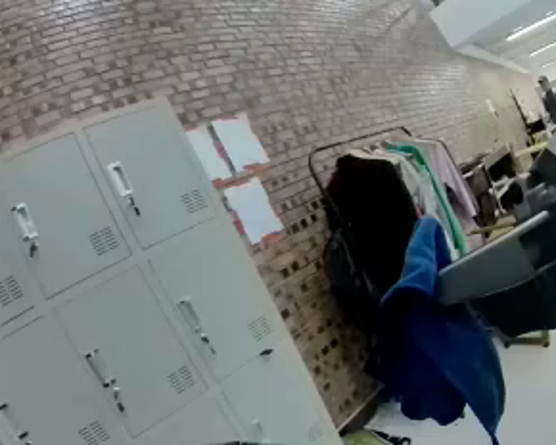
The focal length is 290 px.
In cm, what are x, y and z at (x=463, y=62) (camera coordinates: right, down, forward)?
(267.4, -243.9, 385.2)

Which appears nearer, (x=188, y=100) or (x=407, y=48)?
(x=188, y=100)

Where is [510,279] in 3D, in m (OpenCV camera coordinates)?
(0.146, 0.027, 0.155)

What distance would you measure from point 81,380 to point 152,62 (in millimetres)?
1526

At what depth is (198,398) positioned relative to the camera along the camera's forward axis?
709mm

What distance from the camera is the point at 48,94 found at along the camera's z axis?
3.680 ft

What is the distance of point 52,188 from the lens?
0.685 meters

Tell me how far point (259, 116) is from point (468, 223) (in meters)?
1.414

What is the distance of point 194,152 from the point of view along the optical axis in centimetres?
92.7

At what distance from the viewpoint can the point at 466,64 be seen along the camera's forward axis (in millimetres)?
3929

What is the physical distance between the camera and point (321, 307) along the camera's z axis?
1517 mm

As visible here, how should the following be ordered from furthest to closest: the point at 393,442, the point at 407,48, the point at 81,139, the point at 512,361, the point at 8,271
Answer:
1. the point at 407,48
2. the point at 512,361
3. the point at 393,442
4. the point at 81,139
5. the point at 8,271

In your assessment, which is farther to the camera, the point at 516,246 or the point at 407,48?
the point at 407,48

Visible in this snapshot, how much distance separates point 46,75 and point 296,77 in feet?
4.667

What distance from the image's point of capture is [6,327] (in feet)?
1.713

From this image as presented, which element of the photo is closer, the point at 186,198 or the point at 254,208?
the point at 186,198

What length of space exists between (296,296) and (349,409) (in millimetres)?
787

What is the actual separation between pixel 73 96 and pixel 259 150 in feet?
3.137

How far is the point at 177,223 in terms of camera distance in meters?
0.833

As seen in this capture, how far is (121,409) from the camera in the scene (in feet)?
1.962

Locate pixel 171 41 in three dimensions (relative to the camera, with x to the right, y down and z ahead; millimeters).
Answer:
(-562, -1047, 1516)

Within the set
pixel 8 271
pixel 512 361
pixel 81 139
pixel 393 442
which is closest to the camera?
pixel 8 271

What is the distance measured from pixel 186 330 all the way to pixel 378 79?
8.217ft
